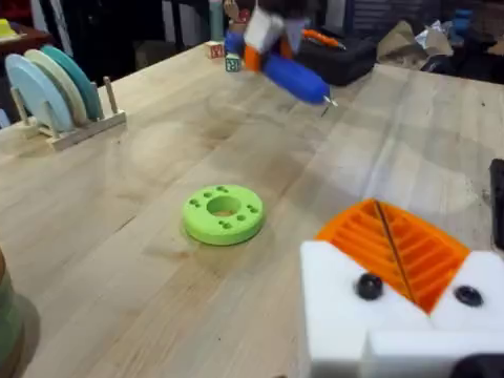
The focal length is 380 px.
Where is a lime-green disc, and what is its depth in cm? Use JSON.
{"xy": [223, 209], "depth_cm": 43.6}
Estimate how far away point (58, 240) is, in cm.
39.4
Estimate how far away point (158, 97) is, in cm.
71.1
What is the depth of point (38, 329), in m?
0.311
